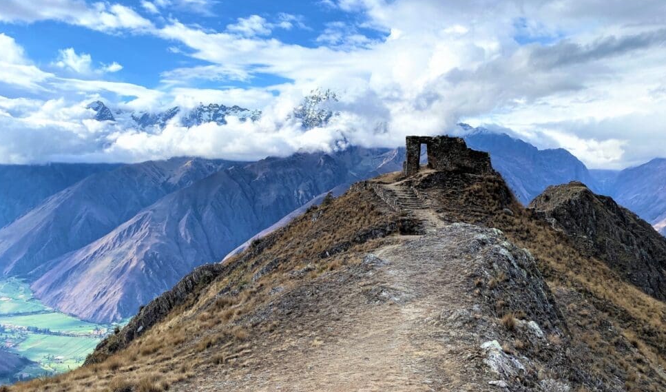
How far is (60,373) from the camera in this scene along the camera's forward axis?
62.8 feet

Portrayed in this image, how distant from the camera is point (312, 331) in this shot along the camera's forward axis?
1955cm

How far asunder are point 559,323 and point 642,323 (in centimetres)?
1288

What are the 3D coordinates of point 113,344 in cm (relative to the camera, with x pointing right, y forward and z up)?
(-1763, 3690, -1199)

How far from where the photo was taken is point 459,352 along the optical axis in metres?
16.1

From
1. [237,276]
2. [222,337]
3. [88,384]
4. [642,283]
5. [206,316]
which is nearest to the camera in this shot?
[88,384]

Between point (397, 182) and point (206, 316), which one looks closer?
point (206, 316)

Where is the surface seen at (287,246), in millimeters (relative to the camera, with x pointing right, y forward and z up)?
(-3972, 39878, -4480)

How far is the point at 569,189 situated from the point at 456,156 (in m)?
31.2

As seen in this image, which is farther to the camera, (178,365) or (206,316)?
(206,316)

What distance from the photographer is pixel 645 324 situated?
101 feet

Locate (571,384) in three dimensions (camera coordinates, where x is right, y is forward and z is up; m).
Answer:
(8.77, 16.60, -6.93)

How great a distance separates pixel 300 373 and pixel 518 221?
31.0 meters

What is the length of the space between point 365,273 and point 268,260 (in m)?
16.3

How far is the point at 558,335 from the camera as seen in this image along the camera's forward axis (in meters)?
20.7

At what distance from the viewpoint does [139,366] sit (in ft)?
61.3

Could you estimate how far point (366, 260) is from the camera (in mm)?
26808

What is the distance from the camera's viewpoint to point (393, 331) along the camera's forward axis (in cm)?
1836

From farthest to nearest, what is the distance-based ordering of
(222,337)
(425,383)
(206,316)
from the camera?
(206,316), (222,337), (425,383)

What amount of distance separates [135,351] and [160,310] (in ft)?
70.0

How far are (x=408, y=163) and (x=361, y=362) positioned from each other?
34.6 metres

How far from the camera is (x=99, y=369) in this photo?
18800 millimetres

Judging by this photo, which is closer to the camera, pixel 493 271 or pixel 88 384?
pixel 88 384
